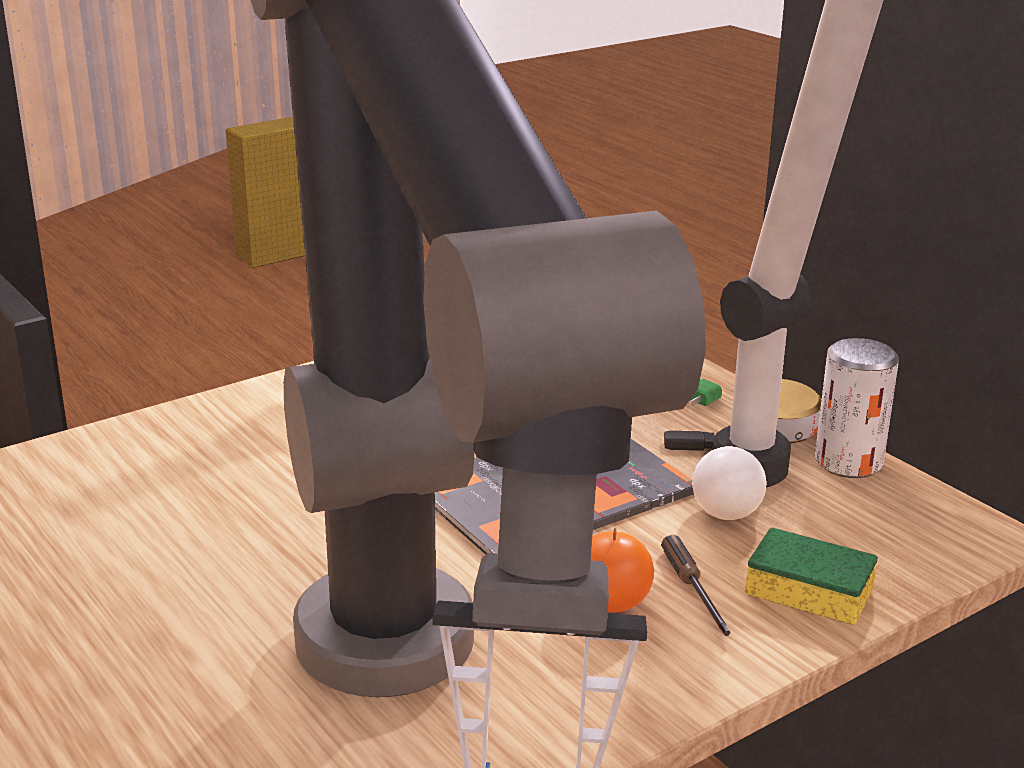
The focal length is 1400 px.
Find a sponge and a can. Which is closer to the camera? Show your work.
Sponge: at (811, 575), depth ~ 114.2 cm
Can: at (856, 407), depth ~ 131.1 cm
Depths: 114.2 < 131.1
Closer to the camera: sponge
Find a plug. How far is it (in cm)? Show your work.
Pixel: (688, 440)
Edges: (664, 439), (712, 441)
Apparent span = sqrt((712 - 664)**2 + (441 - 439)**2) = 48 px
True span ~ 4.8 cm
Depth = focal length * true span / apparent span = 1400 * 4.8 / 48 = 140.0 cm
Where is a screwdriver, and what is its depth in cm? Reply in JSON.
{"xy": [690, 574], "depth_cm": 117.9}
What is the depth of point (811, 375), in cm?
194.9
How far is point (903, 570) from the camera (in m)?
1.210
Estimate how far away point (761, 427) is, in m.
1.314
